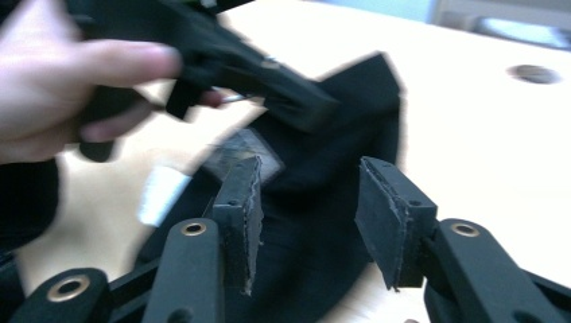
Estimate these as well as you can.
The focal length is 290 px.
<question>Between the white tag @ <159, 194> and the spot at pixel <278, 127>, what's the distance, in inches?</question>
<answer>approximately 5.6 inches</answer>
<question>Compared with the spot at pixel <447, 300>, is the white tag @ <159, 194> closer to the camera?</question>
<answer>no</answer>
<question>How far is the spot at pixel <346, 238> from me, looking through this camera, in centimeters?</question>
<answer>approximately 19.4 centimeters</answer>
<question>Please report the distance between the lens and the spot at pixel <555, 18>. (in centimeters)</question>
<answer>approximately 103.3 centimeters</answer>
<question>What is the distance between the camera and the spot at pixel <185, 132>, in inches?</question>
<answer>approximately 12.5 inches</answer>
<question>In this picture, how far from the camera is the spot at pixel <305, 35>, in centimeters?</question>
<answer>approximately 48.9 centimeters</answer>
